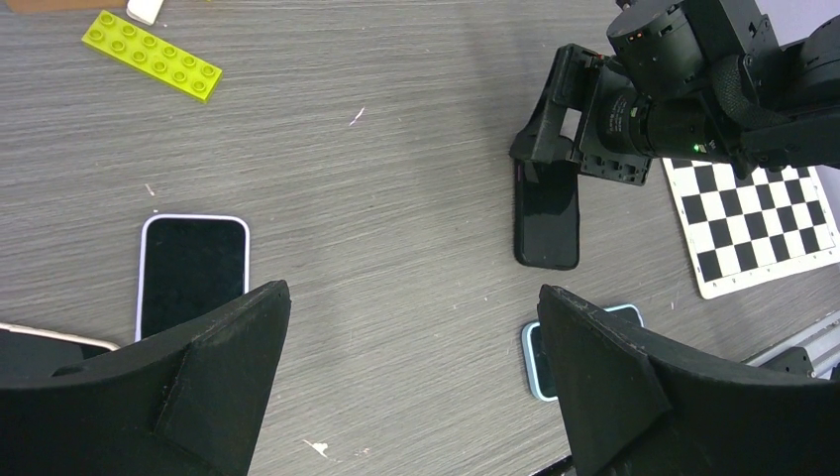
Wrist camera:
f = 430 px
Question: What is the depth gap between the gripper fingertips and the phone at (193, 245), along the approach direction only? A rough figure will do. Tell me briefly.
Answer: The gripper's remaining advance to be level with the phone at (193, 245) is 0.13m.

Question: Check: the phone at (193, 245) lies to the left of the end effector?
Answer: Yes

